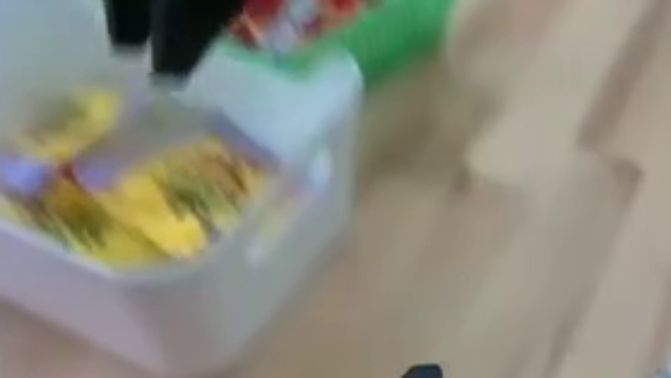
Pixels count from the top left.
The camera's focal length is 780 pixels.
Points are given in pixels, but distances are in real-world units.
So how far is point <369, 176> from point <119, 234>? ~12.0 cm
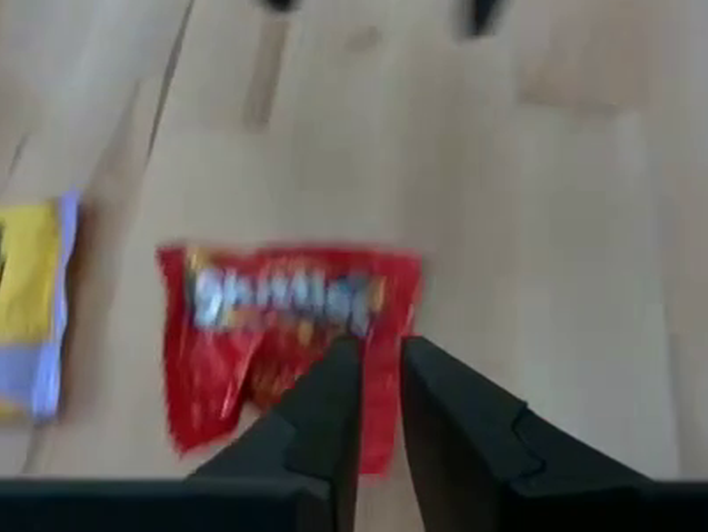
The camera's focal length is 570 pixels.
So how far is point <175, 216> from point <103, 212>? ~2.8 cm
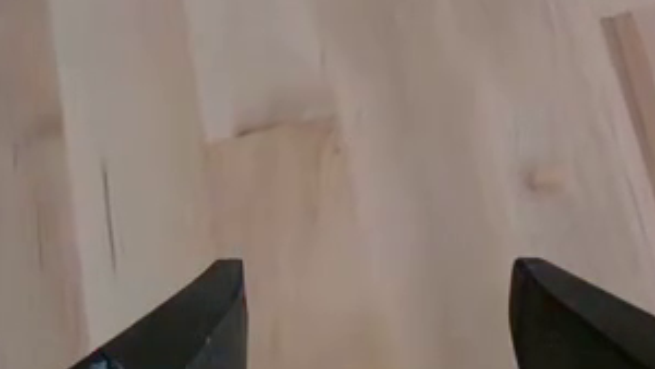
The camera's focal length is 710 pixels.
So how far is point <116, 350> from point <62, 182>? ~17.1 cm
